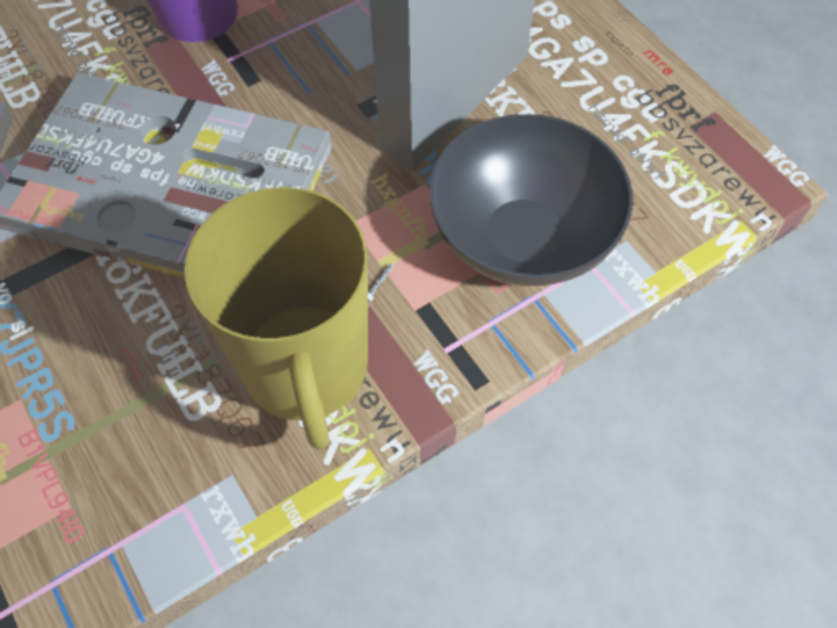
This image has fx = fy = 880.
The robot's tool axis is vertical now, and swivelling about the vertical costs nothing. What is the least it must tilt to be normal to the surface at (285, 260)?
around 87 degrees
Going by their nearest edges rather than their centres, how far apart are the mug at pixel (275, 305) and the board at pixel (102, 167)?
around 0.012 meters
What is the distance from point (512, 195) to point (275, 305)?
around 0.154 meters
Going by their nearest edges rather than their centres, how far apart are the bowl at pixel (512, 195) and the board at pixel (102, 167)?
around 0.076 meters
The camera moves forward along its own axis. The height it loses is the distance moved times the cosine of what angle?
around 29 degrees
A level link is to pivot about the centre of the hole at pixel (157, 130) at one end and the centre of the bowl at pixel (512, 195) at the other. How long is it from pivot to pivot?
around 0.227 meters
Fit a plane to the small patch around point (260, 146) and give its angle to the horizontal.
around 0 degrees
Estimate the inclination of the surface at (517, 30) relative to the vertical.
around 0 degrees
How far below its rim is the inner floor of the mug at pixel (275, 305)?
around 0.100 meters
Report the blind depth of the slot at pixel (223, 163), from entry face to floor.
around 0.014 meters
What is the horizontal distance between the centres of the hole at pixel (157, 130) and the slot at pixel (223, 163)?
around 0.049 meters
